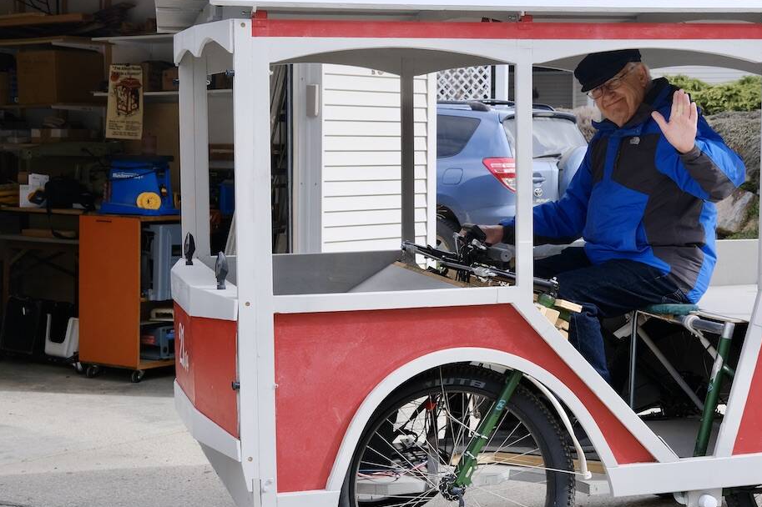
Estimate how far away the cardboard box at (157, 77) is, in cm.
846.9
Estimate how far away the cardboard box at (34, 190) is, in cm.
810.9
